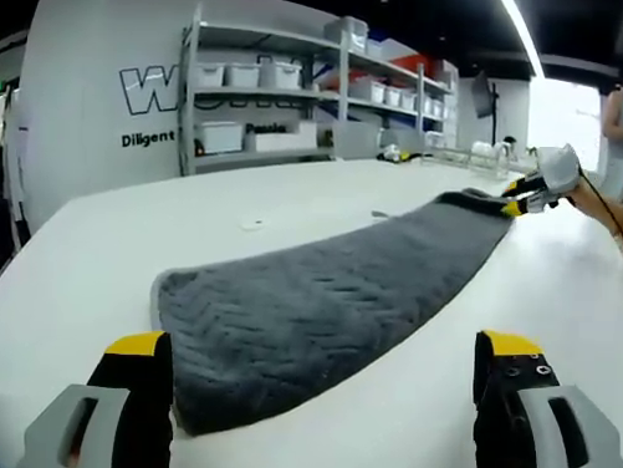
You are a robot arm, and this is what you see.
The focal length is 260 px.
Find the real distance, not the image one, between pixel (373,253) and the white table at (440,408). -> Roughly 19.5cm
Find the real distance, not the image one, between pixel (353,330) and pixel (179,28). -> Roughly 290.2cm
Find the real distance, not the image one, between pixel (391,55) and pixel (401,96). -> Roughly 122.0cm
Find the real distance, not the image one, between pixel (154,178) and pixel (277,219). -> Roughly 232.6cm
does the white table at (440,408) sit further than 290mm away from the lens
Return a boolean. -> False
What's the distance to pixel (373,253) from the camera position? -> Roughly 29.5cm
